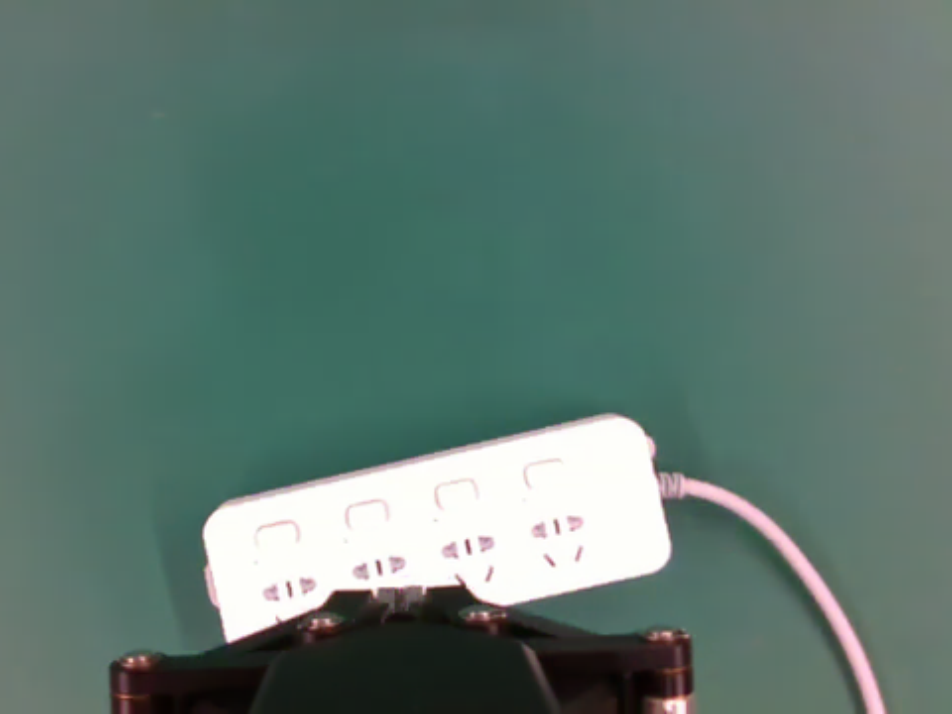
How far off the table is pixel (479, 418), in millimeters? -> 0
